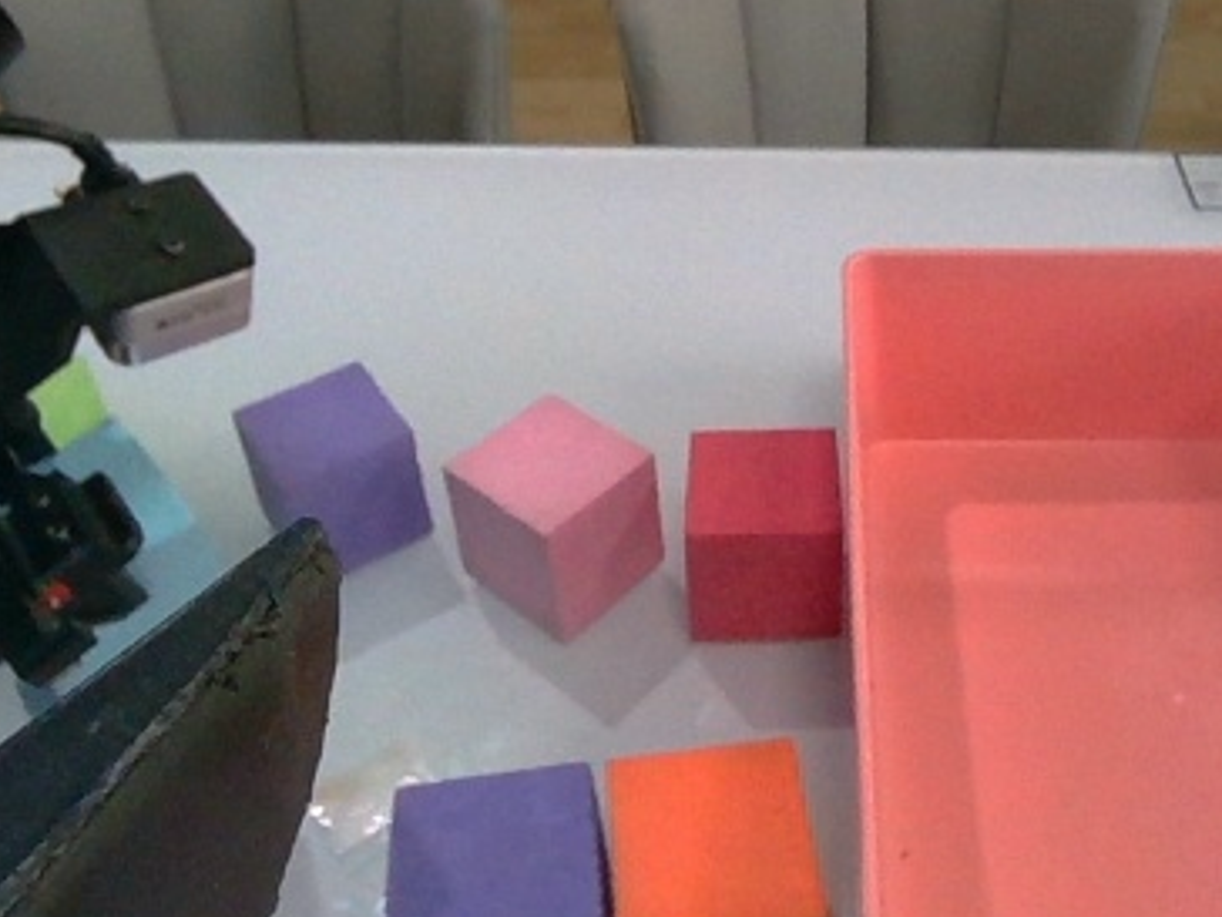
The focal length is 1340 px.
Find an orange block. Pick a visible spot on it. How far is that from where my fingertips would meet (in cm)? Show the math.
Where the fingertips would meet: pixel (885, 581), depth ≈ 10.0 cm
Orange block: pixel (723, 911), depth ≈ 37.1 cm
Ahead = object depth - fingertip depth = 37.1 - 10.0 = 27.1 cm
Right of the fingertips ≈ -2.4 cm
Down from the fingertips ≈ 15.3 cm
Total distance = √(ahead² + right² + down²) = √(27.1² + (-2.4)² + 15.3²) = 31.2 cm
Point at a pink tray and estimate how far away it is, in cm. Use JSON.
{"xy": [1169, 492], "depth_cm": 59.6}
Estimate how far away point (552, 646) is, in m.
0.53
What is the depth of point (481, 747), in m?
0.49
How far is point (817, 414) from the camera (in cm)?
64.9
